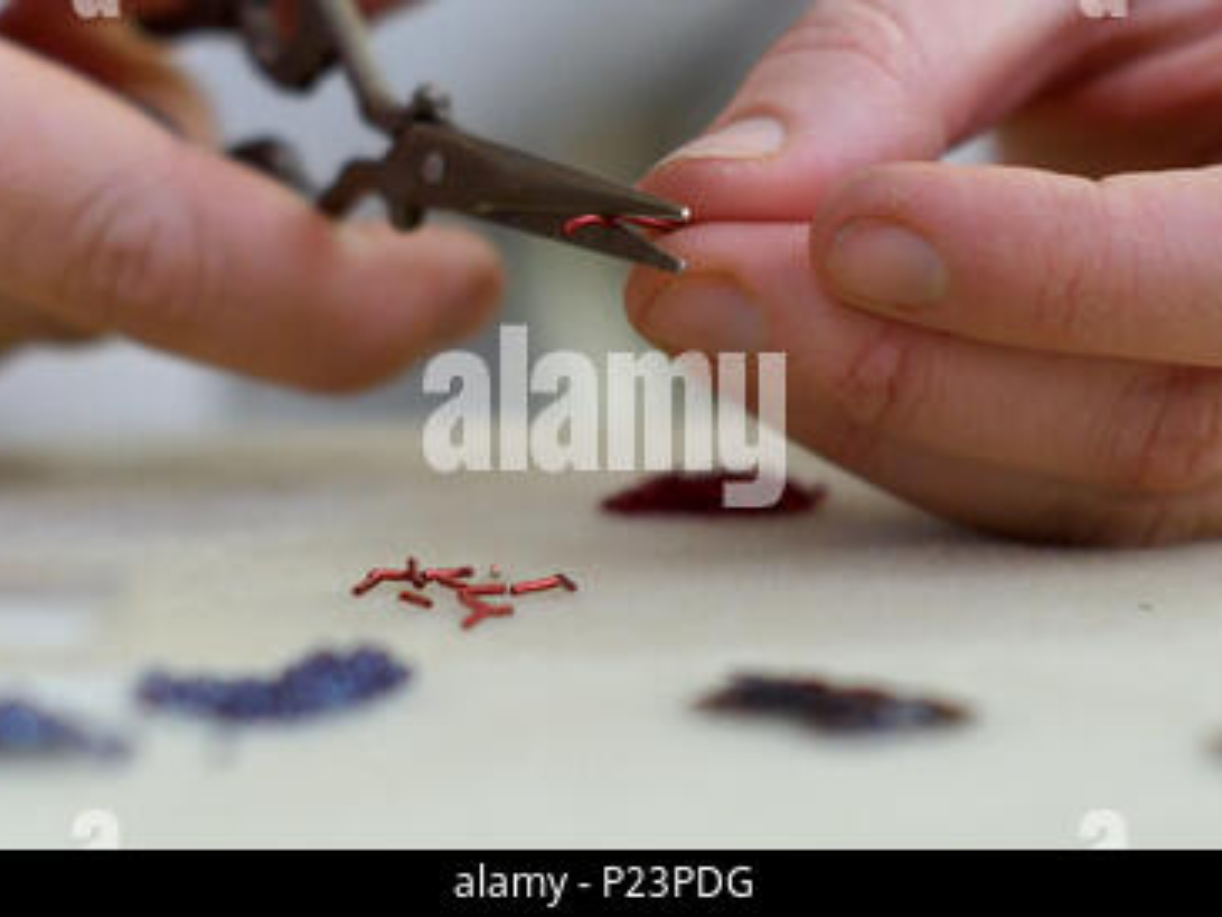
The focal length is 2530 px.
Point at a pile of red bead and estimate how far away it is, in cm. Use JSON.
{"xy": [461, 589], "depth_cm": 27.4}
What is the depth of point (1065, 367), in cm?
28.5
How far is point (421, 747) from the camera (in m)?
0.228
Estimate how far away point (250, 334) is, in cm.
36.3
